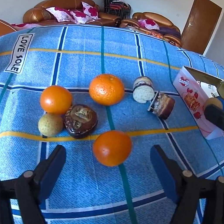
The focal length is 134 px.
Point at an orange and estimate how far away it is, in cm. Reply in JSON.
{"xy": [112, 147], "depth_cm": 11.1}
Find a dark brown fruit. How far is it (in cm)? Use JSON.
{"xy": [80, 120], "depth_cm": 13.4}
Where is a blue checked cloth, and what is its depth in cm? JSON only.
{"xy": [79, 59], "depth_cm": 21.4}
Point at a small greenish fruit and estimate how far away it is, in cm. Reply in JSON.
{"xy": [50, 124], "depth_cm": 12.2}
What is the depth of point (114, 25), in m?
2.618
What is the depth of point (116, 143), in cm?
11.3
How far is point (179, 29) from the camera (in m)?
2.743
